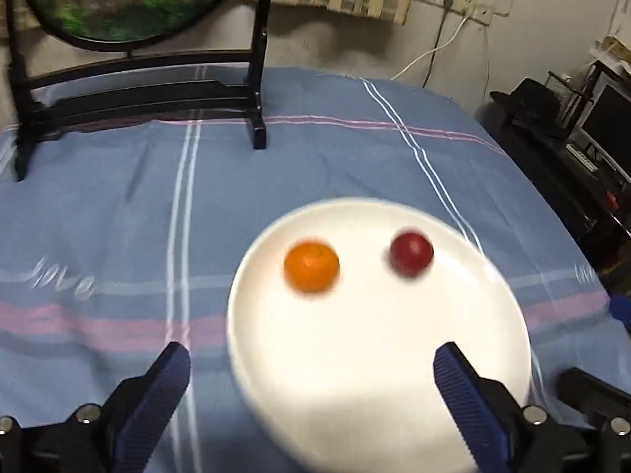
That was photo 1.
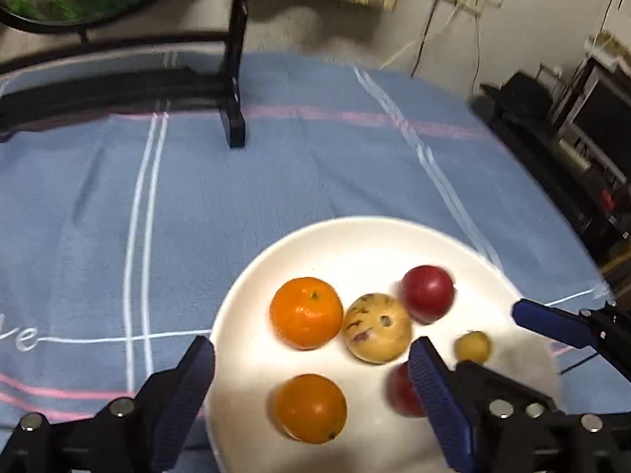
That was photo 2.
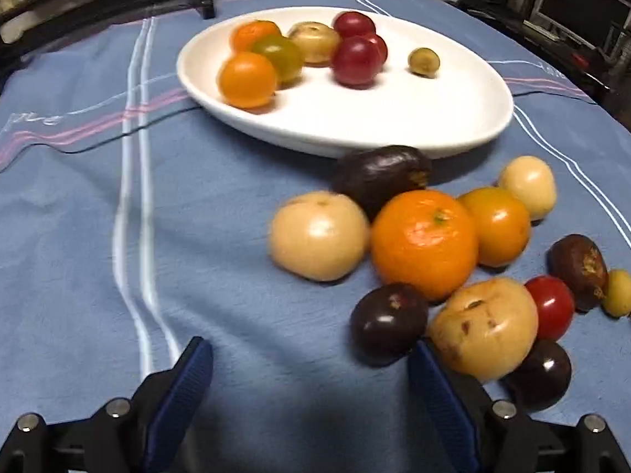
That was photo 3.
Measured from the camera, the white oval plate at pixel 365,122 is 21.0 cm away.
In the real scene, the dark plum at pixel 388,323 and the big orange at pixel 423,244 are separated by 3.2 cm, point to point.
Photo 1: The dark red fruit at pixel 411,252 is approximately 4.0 cm in width.
